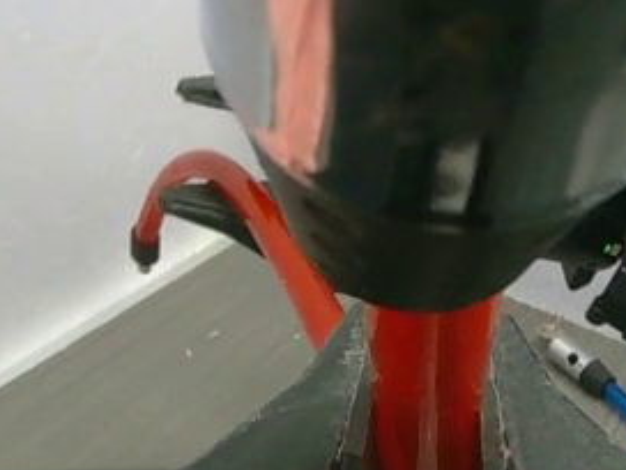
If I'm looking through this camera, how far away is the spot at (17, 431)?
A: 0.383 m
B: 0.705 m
B
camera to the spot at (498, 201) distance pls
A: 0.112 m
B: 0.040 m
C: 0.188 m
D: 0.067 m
D
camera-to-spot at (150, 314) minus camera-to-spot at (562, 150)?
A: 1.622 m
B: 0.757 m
B
